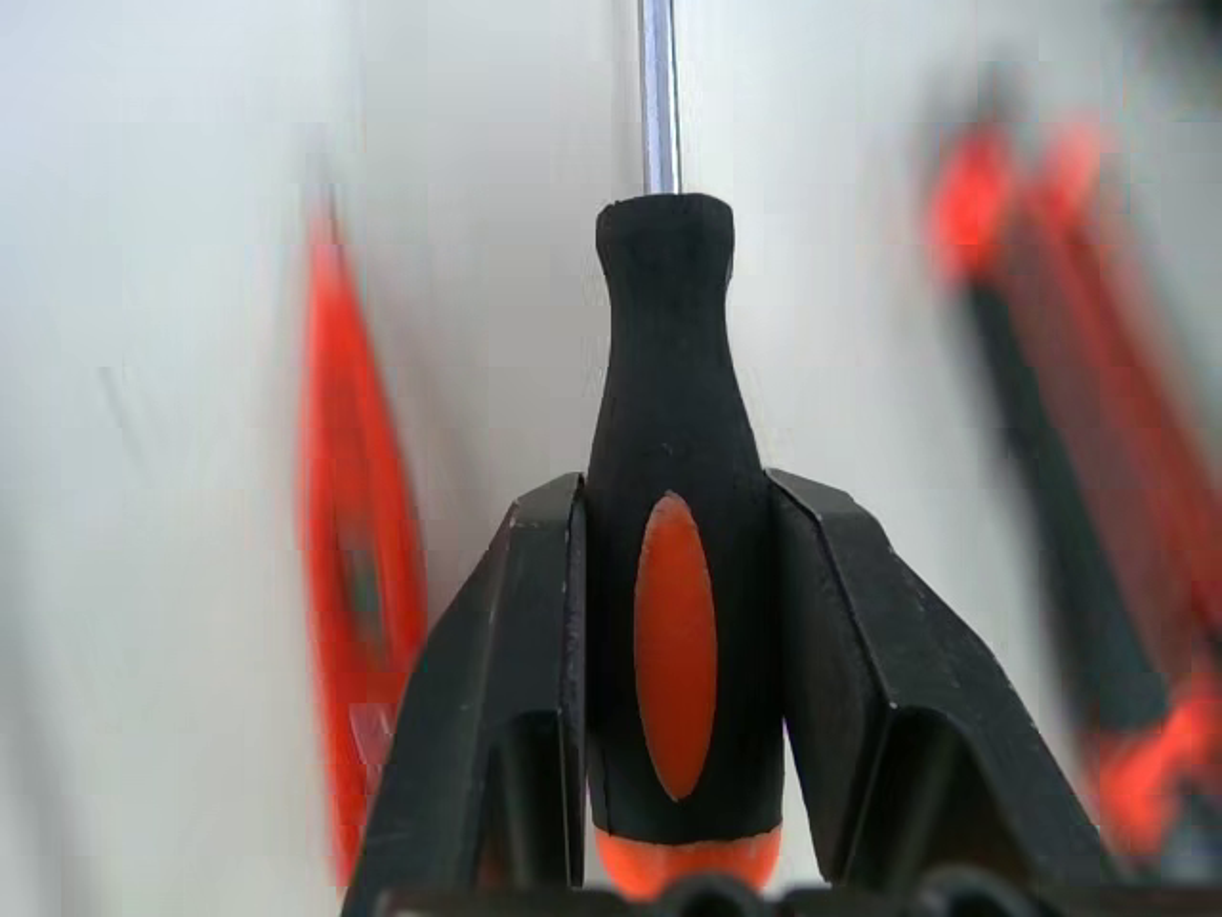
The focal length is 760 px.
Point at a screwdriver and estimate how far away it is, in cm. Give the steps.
Position in the image: (673, 575)
Edges: (592, 449), (754, 447)
Span in the image = sqrt((754 - 592)^2 + (449 - 447)^2) = 162 px
Real span ≈ 1.8 cm
Distance from the camera = focal length * real span / span in the image = 760 * 1.8 / 162 = 8.4 cm
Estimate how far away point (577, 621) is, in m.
0.066
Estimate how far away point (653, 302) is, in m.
0.087
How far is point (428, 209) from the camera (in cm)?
12.8
